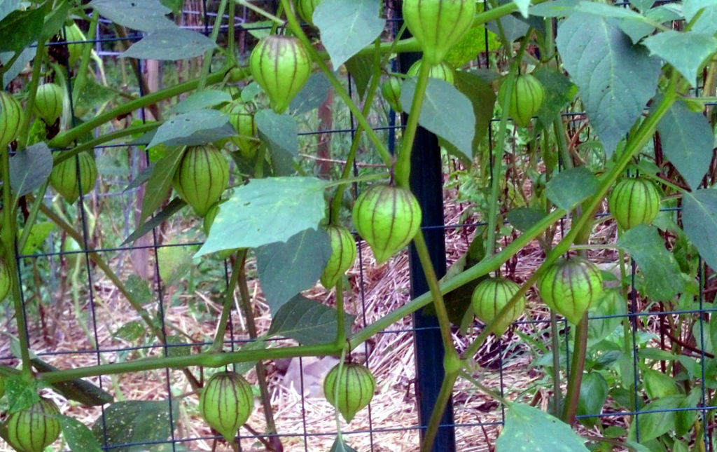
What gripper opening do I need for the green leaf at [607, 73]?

5.0 cm

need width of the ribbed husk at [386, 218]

4.4 cm

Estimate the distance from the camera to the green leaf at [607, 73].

72.0 cm

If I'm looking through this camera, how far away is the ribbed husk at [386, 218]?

68.4 cm

